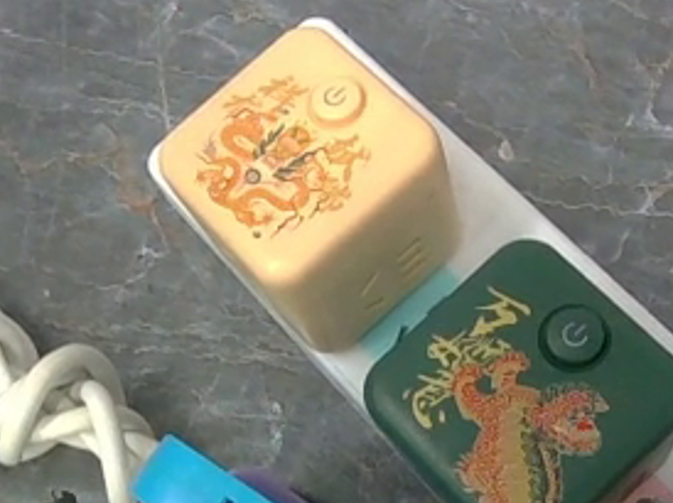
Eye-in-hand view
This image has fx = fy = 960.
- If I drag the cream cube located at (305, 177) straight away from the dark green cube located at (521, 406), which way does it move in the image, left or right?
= left
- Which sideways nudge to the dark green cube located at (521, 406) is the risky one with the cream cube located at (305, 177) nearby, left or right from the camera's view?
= left
